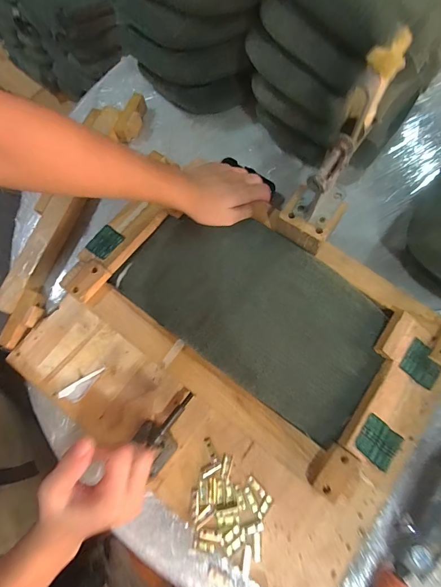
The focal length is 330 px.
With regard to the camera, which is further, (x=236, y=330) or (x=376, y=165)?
(x=376, y=165)

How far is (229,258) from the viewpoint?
467 mm

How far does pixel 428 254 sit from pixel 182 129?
48.4cm

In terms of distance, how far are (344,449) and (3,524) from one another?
19.23 inches

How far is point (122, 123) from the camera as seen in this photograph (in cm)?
60.5

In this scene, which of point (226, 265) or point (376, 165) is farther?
point (376, 165)

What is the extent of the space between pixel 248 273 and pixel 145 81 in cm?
45.5

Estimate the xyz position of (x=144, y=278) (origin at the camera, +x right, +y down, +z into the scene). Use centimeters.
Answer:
(-11.2, -2.3, 47.7)

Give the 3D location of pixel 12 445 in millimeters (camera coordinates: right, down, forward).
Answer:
(-327, 240, 514)

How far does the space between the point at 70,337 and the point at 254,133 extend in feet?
1.60

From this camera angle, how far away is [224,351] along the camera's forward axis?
0.43 meters

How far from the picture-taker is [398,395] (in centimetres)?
41.2

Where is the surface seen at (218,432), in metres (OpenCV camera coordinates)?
(-0.003, 0.193, 0.454)

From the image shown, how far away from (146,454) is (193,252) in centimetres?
27.1

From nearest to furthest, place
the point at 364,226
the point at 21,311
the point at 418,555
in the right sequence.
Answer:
the point at 418,555 < the point at 21,311 < the point at 364,226

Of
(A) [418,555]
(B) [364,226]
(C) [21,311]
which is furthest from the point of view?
(B) [364,226]

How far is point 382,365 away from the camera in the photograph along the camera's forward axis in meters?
0.42

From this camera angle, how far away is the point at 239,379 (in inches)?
16.77

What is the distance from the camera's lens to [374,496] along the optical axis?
42.7 centimetres

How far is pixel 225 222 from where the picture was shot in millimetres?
469

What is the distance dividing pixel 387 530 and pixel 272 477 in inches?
6.25

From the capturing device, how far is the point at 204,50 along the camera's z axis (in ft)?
1.77

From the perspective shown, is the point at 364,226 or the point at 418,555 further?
the point at 364,226
